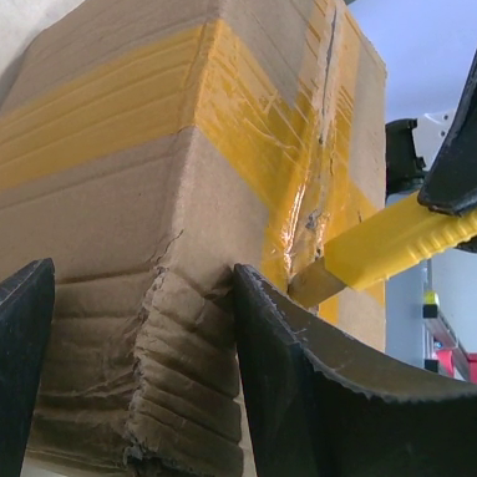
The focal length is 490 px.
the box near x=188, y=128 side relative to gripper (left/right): right
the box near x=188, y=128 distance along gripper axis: 3 centimeters
